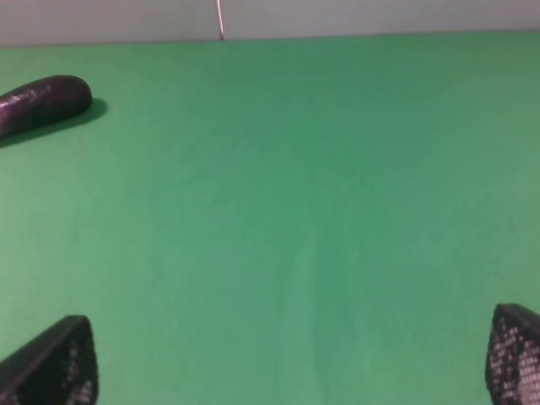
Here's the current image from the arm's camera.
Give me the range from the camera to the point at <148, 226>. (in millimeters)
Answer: 463 mm.
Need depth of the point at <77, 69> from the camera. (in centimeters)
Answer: 63.3 cm.
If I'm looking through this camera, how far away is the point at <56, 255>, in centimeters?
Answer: 44.5 cm.
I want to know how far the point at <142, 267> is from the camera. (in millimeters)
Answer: 433 mm.
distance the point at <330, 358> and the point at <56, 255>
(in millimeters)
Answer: 249 mm.
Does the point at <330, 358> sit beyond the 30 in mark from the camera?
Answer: No.
